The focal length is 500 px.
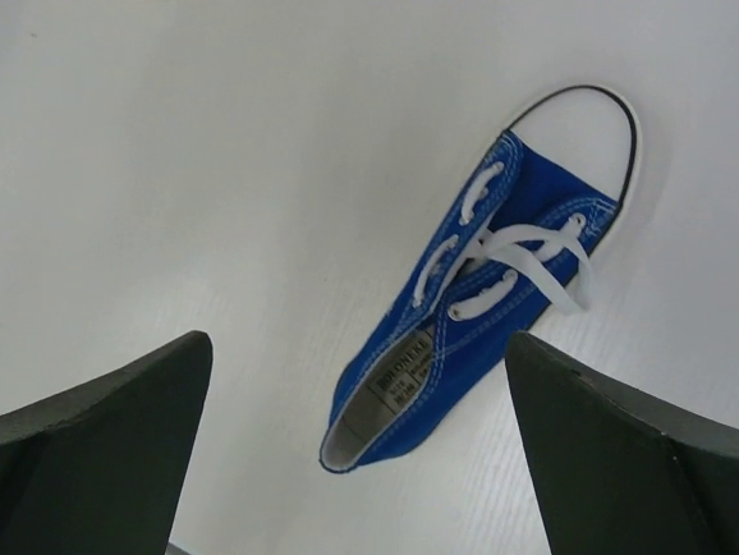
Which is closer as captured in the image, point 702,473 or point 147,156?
point 702,473

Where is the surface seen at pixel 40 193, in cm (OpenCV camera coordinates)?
(-26.1, -6.6, 39.2)

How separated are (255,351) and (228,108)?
17.4 centimetres

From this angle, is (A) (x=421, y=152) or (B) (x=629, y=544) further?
(A) (x=421, y=152)

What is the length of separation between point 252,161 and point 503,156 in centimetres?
17.5

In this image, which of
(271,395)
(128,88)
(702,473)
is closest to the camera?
(702,473)

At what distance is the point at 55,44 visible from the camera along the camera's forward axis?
39.0cm

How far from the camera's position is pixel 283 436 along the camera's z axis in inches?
13.57

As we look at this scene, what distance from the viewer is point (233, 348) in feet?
1.16

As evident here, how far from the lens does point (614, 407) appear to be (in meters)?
0.09

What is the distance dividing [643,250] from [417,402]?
163mm

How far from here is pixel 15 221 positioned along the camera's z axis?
1.304ft

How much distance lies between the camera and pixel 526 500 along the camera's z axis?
1.009 feet

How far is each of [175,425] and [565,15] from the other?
31.9 cm

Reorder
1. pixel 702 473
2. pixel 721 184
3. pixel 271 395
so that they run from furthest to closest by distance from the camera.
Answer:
pixel 271 395 → pixel 721 184 → pixel 702 473

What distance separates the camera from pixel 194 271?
1.184ft

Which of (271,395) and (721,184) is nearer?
(721,184)

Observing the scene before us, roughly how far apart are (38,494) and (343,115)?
0.993ft

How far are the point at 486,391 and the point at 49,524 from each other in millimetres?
273

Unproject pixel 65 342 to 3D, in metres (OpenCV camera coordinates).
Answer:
(-0.236, 0.050, 0.386)

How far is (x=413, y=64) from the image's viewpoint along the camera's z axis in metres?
0.33

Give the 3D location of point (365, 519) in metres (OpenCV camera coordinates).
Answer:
(-0.003, 0.161, 0.331)

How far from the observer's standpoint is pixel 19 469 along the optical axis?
6.6cm
